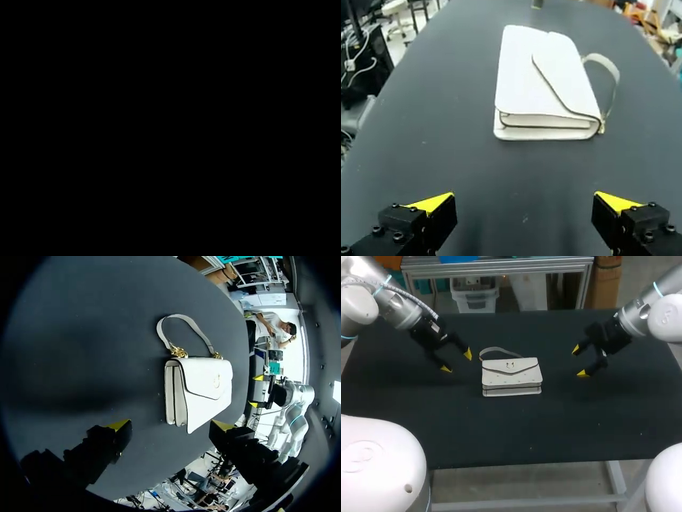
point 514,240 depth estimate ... 18.1 centimeters
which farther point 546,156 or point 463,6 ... Point 463,6
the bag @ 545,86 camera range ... 23.9 centimeters
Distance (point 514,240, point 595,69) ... 33.9 centimeters
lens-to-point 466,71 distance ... 32.7 centimeters
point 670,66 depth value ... 164.4 centimeters
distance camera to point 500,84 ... 23.1 centimeters
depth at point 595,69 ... 35.5 centimeters
